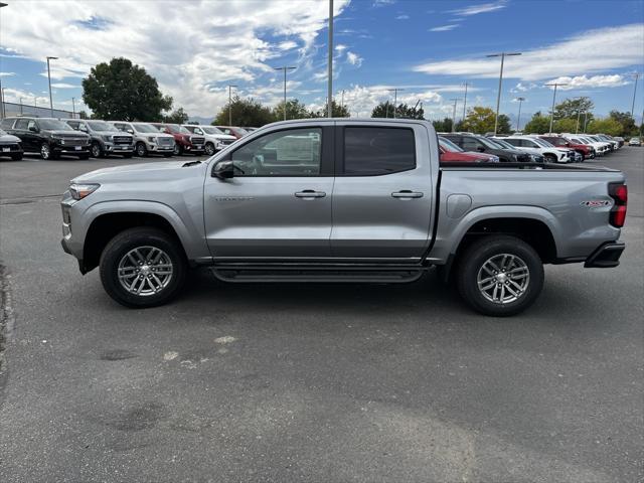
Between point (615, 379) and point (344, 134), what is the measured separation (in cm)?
307

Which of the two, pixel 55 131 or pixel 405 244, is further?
pixel 55 131

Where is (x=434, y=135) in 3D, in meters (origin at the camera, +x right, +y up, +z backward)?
(1.10, 1.04, -4.98)

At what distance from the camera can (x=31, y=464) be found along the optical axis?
2.73 m

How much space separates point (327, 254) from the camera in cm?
490

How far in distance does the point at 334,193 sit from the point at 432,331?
1550mm

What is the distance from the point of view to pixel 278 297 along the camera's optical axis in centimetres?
552

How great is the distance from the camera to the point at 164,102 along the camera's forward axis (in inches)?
2896

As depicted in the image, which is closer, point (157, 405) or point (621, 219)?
point (157, 405)

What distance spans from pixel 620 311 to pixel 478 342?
6.35 feet

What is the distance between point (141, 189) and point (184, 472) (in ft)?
9.61

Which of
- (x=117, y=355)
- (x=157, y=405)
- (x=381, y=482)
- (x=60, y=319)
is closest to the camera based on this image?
(x=381, y=482)

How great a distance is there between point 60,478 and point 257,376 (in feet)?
4.68

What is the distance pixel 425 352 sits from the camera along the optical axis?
164 inches

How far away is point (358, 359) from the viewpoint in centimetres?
402

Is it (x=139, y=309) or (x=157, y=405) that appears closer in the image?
(x=157, y=405)

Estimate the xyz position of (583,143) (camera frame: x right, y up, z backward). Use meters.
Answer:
(20.08, 7.54, -39.12)

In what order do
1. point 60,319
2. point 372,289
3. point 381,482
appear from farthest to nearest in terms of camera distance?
1. point 372,289
2. point 60,319
3. point 381,482

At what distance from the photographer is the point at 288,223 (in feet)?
15.9

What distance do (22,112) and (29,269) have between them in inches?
2590

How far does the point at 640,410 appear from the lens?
333cm

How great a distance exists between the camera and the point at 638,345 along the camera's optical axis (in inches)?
173

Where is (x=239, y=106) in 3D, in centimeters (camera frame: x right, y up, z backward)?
(-1170, 1930, -7256)
